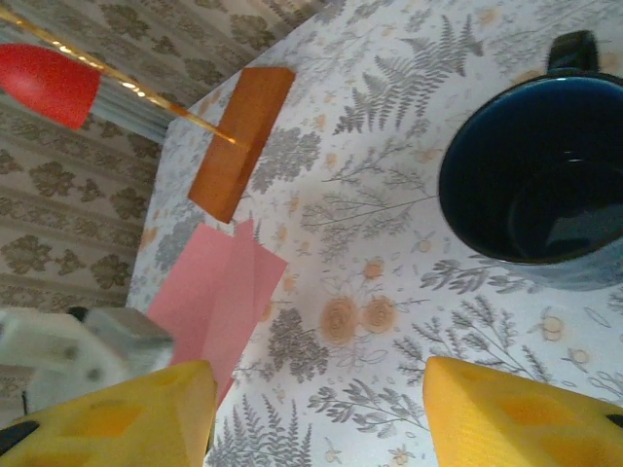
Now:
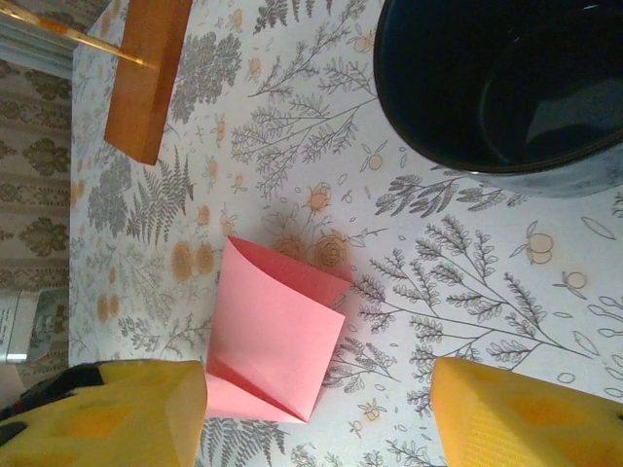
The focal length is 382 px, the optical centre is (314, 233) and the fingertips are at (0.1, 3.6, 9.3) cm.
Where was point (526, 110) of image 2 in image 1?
[546, 222]
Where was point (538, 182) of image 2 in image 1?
[551, 273]
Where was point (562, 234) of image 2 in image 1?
[569, 319]
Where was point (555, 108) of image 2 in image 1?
[569, 223]
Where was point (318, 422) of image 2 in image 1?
[349, 464]
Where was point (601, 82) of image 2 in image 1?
[603, 207]
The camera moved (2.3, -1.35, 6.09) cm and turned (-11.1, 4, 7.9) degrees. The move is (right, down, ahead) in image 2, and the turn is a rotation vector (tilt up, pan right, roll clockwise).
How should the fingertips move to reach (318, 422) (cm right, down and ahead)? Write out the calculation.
Same point in image 1: (349, 464)
Lens distortion: small
With the camera's turn undone = (349, 464) rotated by (11.1, -4, -7.9) degrees = (344, 367)
Disparity in y = 367 - 422 = -55 px
Pixels from centre = 367 - 233 = 134 px
Depth = (focal length * move down - pixels from centre * move ahead) / disparity = (382 * (-1.35) - 134 * 6.09) / (-55) = (-515.7 - 816.06) / (-55) = -1331.76 / (-55) = 24.2 cm
Right of the camera = (x - centre x) * depth / focal length = (318 - 314) * 24.2 / 382 = 0.3 cm
Down from the camera = (y - centre y) * depth / focal length = (422 - 233) * 24.2 / 382 = 12.0 cm
Offset = (right, down, depth) - fingertips = (0.3, 12.0, 24.2) - (0.1, 3.6, 9.3) = (0.2, 8.4, 14.9) cm
Would closing now pinch that exact spot? no
